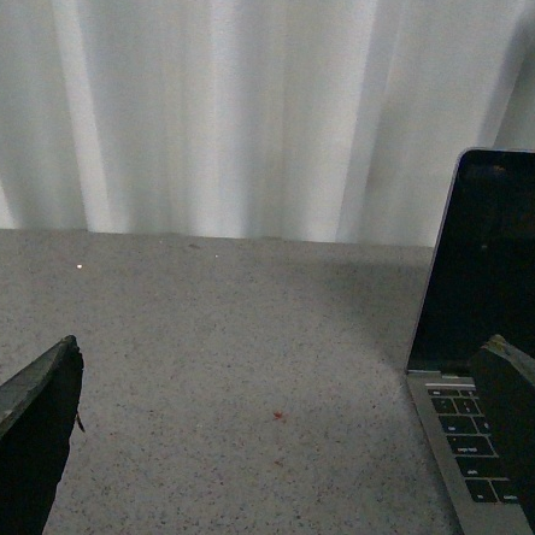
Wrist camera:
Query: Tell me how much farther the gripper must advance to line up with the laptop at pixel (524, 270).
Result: 24.3 cm or so.
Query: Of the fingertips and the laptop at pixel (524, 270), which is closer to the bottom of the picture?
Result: The fingertips are nearer the bottom of the picture than the laptop at pixel (524, 270).
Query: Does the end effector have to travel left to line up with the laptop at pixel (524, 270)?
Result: No
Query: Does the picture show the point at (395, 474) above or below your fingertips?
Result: The point at (395, 474) appears below the fingertips in the picture.
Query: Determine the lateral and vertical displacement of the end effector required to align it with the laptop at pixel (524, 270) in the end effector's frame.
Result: Go 22.1 cm right and 13.2 cm down.
